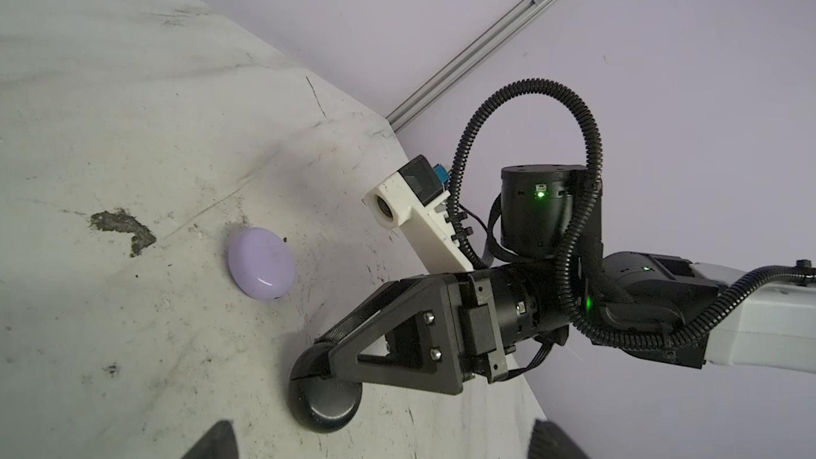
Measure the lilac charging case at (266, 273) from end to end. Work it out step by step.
Real span: about 4.8 cm
Opposite edges: (243, 231), (280, 297)
Span in pixels = sqrt((280 - 243)^2 + (297 - 231)^2) = 76 px
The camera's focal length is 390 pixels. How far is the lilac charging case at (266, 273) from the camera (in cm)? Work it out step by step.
Depth = focal length * real span / span in pixels = 390 * 4.8 / 76 = 24.6 cm
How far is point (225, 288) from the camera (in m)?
0.248
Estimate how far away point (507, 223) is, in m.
0.252
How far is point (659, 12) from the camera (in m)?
0.656
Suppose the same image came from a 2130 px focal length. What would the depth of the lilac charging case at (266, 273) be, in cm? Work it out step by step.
Depth = focal length * real span / span in pixels = 2130 * 4.8 / 76 = 134.5 cm
